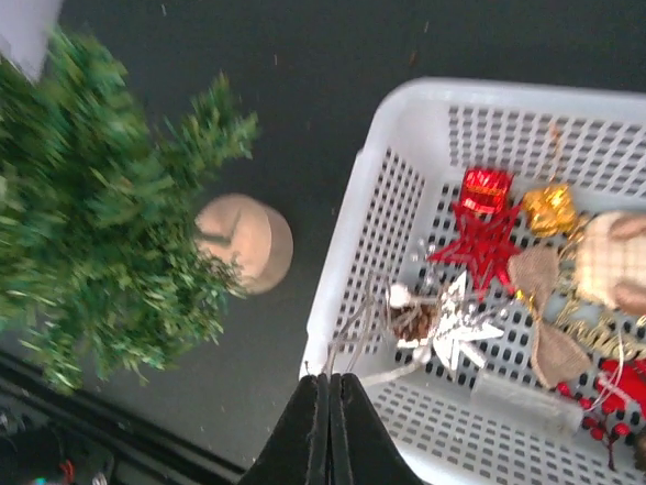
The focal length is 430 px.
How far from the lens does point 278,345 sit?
1.439 feet

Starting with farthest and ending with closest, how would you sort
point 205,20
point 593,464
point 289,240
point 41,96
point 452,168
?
point 205,20, point 289,240, point 452,168, point 593,464, point 41,96

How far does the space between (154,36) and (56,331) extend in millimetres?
469

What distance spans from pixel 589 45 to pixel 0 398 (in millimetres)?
797

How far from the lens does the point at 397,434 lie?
0.299 metres

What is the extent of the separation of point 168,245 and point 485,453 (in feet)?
0.824

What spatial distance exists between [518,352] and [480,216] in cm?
11.9

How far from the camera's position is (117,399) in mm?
503

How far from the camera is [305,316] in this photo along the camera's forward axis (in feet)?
1.422

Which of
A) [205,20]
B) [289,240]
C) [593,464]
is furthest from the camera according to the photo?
[205,20]

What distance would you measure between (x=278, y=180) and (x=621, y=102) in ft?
1.016

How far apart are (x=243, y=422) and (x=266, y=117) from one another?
1.091 feet

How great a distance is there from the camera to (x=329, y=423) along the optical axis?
73mm

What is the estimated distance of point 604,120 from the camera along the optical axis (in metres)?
0.279

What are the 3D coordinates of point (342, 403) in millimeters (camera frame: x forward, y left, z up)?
(77, -3, -29)

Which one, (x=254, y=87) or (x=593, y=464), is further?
(x=254, y=87)

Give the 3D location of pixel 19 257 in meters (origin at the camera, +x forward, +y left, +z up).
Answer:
(0.169, 0.122, -0.006)

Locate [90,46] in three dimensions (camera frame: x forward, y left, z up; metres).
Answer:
(0.188, 0.103, 0.087)

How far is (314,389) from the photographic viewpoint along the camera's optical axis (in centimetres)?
8.2

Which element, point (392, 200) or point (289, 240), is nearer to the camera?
point (392, 200)

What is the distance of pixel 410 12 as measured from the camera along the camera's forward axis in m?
0.447

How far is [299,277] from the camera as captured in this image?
1.452ft
